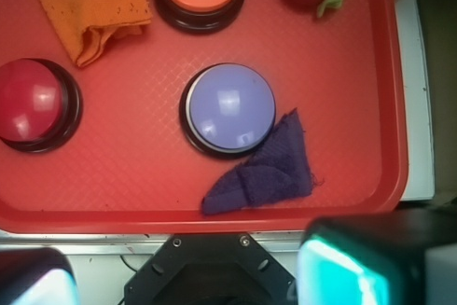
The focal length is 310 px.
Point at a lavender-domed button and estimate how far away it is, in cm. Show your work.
Location: (231, 108)
Endpoints: (185, 108), (275, 108)
Size in pixels = 275 - 185 = 90 px
Actual size: about 8.0 cm
Depth = focal length * actual size / size in pixels = 310 * 8.0 / 90 = 27.6 cm
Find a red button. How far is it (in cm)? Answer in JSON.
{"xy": [31, 103], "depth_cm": 26.4}
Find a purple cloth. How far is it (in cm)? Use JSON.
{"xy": [267, 170], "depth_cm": 27.3}
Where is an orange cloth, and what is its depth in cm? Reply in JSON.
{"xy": [92, 5], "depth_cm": 26.3}
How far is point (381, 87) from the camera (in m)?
0.304
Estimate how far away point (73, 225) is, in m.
0.280
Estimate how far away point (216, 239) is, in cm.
27.9
